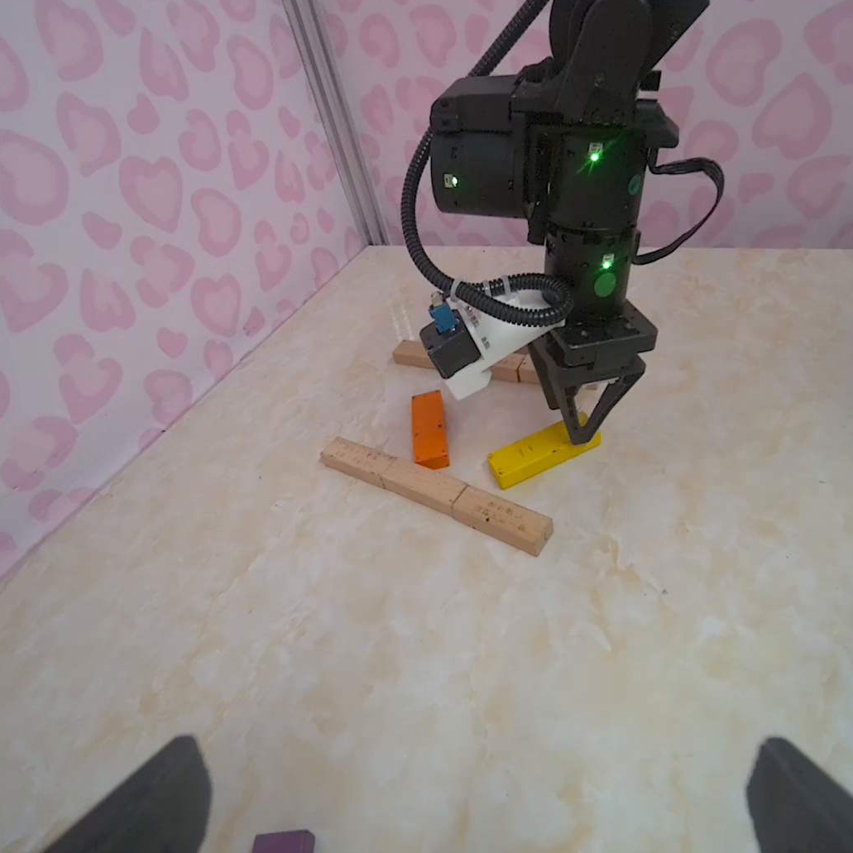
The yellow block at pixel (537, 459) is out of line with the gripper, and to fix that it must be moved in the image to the left.
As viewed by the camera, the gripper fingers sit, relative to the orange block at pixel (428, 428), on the right.
